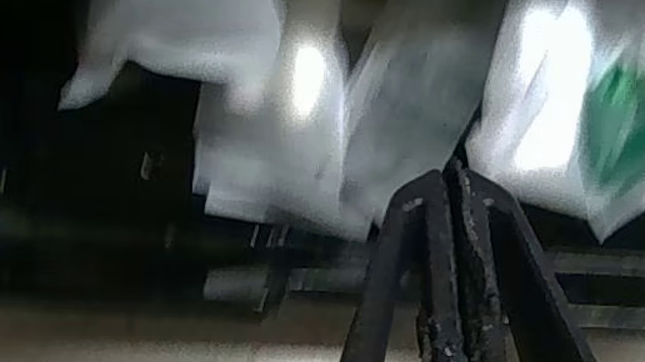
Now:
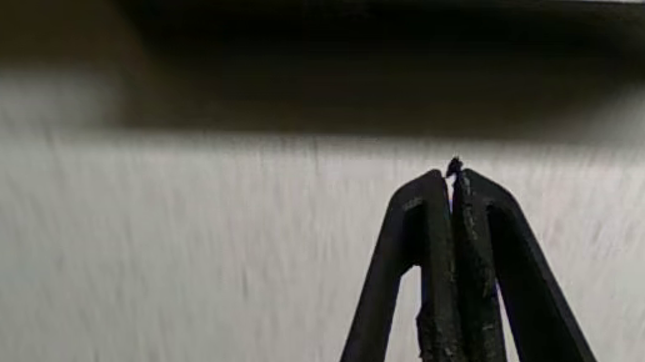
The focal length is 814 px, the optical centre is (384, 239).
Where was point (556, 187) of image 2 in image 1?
hidden
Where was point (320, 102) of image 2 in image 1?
hidden
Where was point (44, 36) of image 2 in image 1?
out of view
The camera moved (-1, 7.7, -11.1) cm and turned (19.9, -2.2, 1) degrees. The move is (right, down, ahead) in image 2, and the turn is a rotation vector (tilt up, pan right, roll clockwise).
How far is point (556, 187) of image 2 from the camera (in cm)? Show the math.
Match in image 1: hidden, so can't triangulate
Estimated depth ≈ 31.6 cm
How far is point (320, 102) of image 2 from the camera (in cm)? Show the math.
Match in image 1: hidden, so can't triangulate
Estimated depth ≈ 31.8 cm
